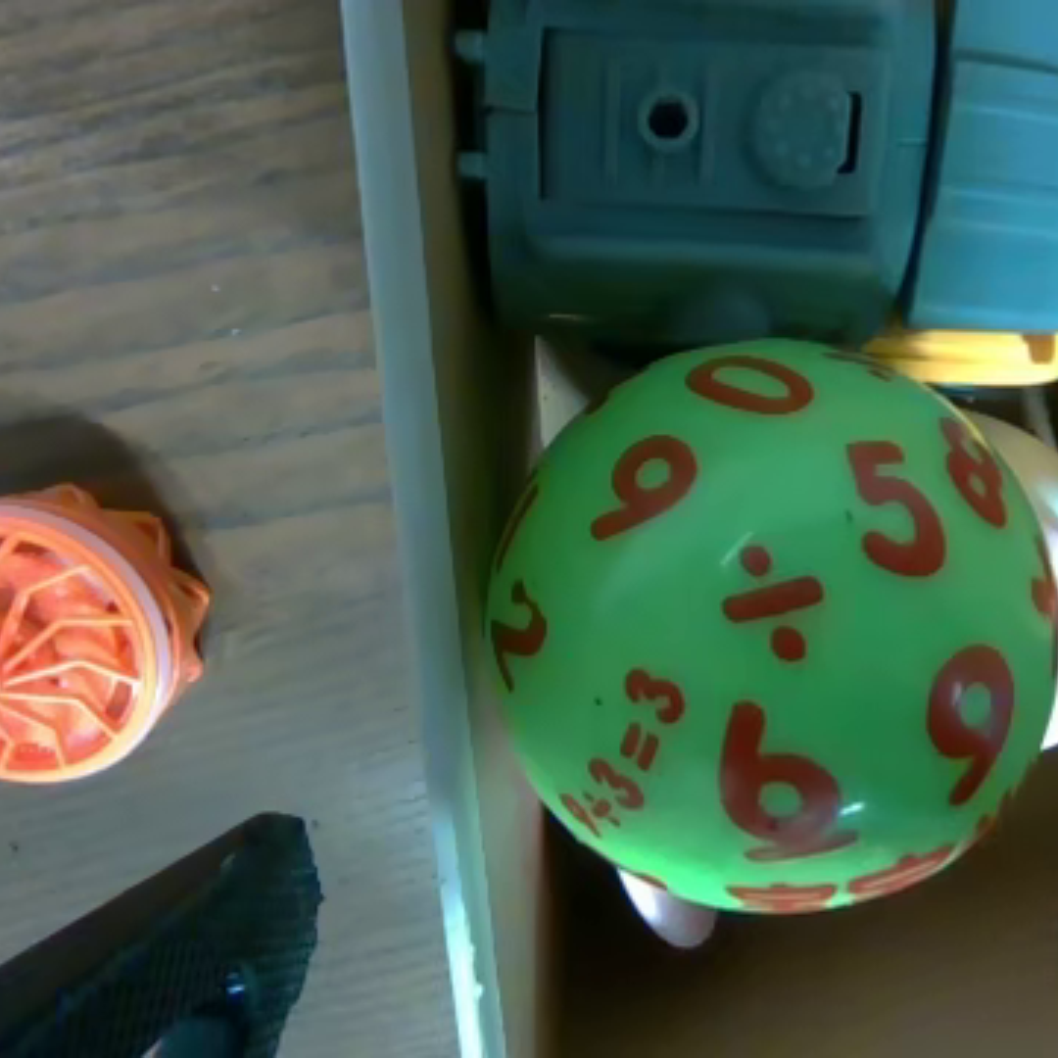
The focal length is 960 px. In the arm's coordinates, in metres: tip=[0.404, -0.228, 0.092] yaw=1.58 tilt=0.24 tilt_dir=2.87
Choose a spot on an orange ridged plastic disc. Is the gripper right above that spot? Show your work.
Orange ridged plastic disc: at (30, 630)
Spot straight below the gripper: (665, 866)
Offset right in the picture ≈ -0.105 m
Offset up in the picture ≈ 0.000 m
Picture right, in the arm's axes = (cos(yaw), sin(yaw)) = (cos(1.58), sin(1.58)) = (-0.009, 1.000)
Picture up, in the arm's axes = (-sin(yaw), cos(yaw)) = (-1.000, -0.009)
Move = offset right × picture right + offset up × picture up = -0.105 × (-0.009, 1.000) + 0.000 × (-1.000, -0.009) = (0.001, -0.105) m
Target = tip + move = (0.404, -0.228) + (0.001, -0.105) = (0.405, -0.333) m
Distance to move = √(0.001² + (-0.105)²) = 0.105 m
Lined up (within 0.02 m)? 0.105 ≥ 0.02, so no
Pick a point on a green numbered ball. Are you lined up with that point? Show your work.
Green numbered ball: at (771, 630)
Spot straight below the gripper: (665, 866)
Offset right in the picture ≈ 0.010 m
Offset up in the picture ≈ 0.025 m
Picture right, in the arm's axes = (cos(yaw), sin(yaw)) = (cos(1.58), sin(1.58)) = (-0.009, 1.000)
Picture up, in the arm's axes = (-sin(yaw), cos(yaw)) = (-1.000, -0.009)
Move = offset right × picture right + offset up × picture up = 0.010 × (-0.009, 1.000) + 0.025 × (-1.000, -0.009) = (-0.025, 0.010) m
Target = tip + move = (0.404, -0.228) + (-0.025, 0.010) = (0.379, -0.218) m
Distance to move = √((-0.025)² + 0.010²) = 0.027 m
Lined up (within 0.02 m)? 0.027 ≥ 0.02, so no
